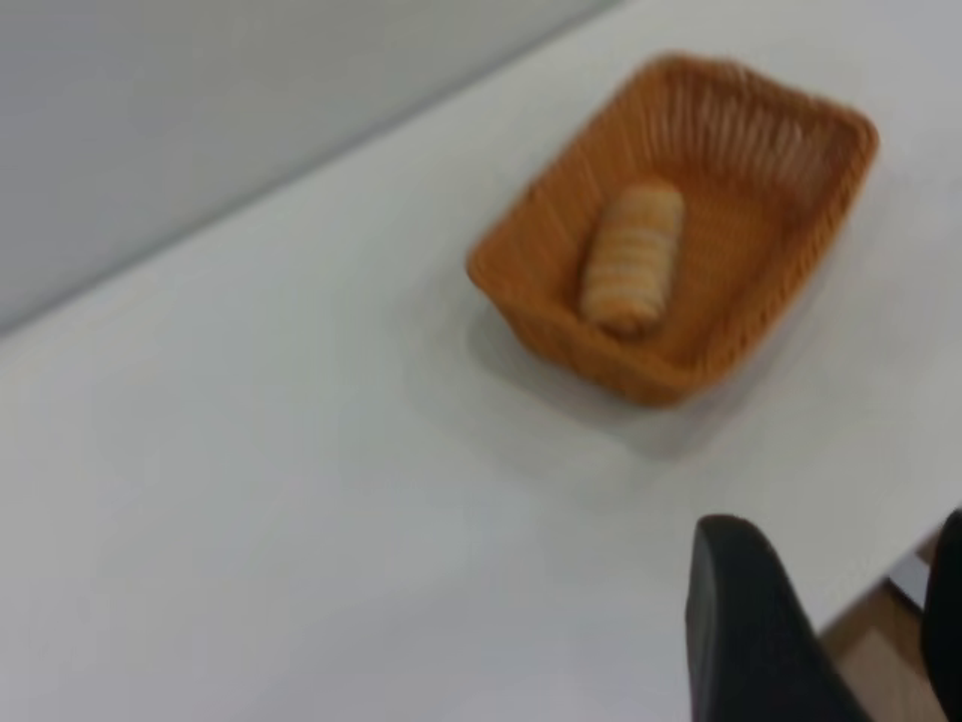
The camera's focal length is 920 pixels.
Would a 40 centimetres slot accommodate the basket widthwise?
Yes.
What's the depth of the basket in this frame? Round it.
74 centimetres.
